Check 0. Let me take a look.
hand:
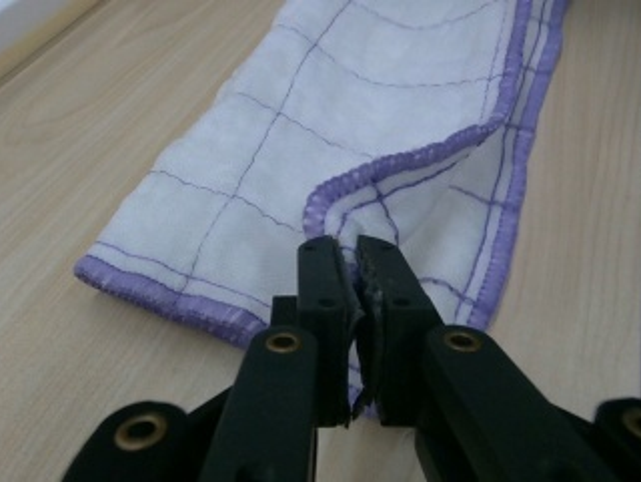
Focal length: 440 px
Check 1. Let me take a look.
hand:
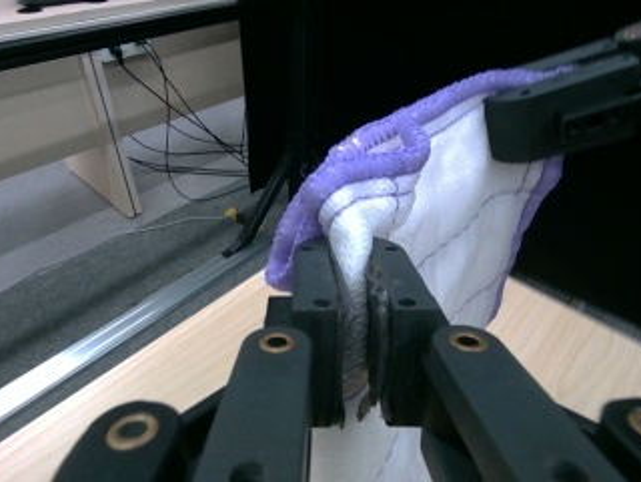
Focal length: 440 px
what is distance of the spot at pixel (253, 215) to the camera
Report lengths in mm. 1528 millimeters
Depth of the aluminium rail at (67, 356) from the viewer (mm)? 1176 millimeters
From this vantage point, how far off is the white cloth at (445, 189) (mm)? 134 millimeters
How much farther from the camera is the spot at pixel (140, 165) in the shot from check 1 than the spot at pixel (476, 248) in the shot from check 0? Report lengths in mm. 1830 millimeters
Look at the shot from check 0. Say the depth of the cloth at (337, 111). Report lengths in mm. 190 millimeters
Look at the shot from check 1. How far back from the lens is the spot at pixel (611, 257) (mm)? 940 millimeters
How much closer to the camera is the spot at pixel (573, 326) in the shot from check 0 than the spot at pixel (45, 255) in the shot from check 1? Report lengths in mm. 1354 millimeters
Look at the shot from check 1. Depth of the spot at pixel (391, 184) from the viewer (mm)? 123 millimeters
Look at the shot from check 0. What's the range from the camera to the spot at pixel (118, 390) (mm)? 128 millimeters
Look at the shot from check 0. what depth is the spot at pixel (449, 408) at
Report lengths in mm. 62 millimeters
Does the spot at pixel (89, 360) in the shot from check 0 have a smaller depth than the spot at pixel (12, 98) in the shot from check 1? yes
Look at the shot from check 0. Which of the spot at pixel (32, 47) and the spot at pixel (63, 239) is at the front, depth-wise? the spot at pixel (63, 239)
